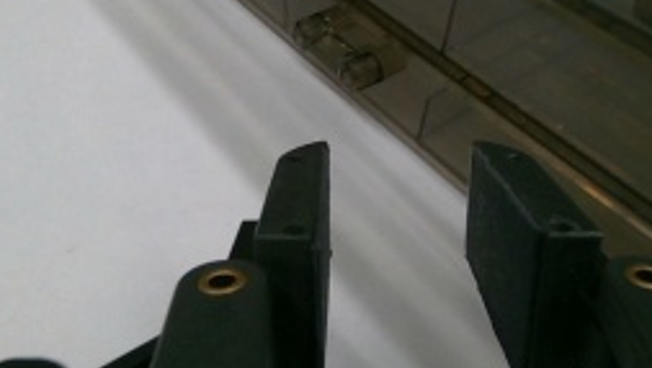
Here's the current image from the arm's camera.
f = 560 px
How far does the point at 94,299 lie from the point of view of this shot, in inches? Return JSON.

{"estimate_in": 5.7}

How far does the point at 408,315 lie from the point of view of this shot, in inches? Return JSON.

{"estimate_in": 5.7}

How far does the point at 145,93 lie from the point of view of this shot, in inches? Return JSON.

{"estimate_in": 7.5}

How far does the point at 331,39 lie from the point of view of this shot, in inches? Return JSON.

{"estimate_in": 7.0}

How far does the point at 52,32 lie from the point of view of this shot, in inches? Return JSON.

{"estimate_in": 8.2}

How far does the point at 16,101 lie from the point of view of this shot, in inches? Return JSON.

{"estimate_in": 7.3}

